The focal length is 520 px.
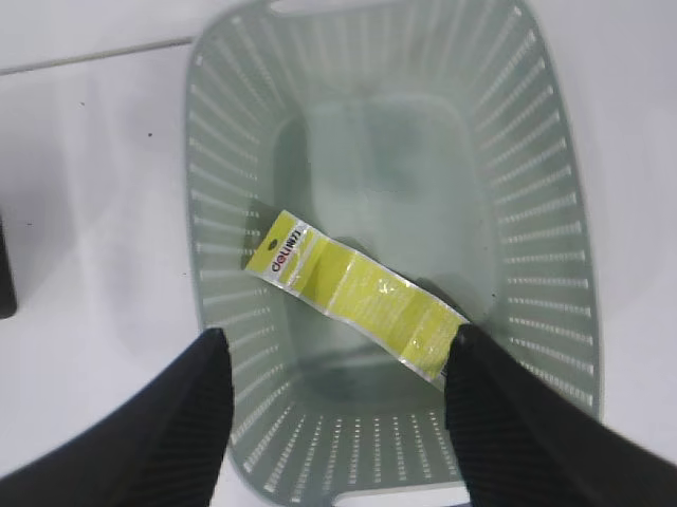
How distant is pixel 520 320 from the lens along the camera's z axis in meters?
0.269

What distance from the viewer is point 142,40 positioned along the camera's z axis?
31.1cm

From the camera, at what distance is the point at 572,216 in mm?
210

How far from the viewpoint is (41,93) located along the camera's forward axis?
31.3 cm

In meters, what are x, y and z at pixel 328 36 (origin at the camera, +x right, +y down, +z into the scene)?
(-0.005, -0.092, 0.243)

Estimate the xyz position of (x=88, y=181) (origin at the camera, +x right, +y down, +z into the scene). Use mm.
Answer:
(-149, -31, 310)

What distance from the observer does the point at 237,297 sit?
25.1 centimetres

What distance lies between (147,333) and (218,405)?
0.710 feet

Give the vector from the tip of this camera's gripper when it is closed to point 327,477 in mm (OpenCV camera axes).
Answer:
(-4, 79, 102)

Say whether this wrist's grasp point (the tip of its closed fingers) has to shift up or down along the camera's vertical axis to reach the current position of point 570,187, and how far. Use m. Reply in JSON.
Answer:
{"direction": "up", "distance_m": 0.044}

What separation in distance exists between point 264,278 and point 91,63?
0.168 metres

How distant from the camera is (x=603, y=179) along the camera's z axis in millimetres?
289

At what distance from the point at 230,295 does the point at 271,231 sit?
47 mm

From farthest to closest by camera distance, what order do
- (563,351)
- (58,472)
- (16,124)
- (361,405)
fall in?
1. (16,124)
2. (361,405)
3. (563,351)
4. (58,472)

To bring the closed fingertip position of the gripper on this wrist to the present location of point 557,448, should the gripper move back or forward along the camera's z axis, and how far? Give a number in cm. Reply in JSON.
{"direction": "back", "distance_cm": 5.0}

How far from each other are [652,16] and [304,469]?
30.0cm

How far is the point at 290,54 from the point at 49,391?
235 millimetres

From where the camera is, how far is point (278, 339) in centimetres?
29.2

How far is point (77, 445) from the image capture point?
74 millimetres

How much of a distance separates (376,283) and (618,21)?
199mm

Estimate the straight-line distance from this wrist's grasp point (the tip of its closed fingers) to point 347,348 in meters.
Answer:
0.176

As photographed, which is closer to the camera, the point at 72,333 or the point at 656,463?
the point at 656,463

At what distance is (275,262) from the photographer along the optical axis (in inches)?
11.06

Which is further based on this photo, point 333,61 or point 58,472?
point 333,61

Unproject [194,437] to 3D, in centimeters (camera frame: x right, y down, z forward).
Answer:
(-2.6, 3.6, 9.2)

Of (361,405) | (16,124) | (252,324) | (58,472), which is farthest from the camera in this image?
(16,124)

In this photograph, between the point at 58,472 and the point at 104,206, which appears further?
the point at 104,206
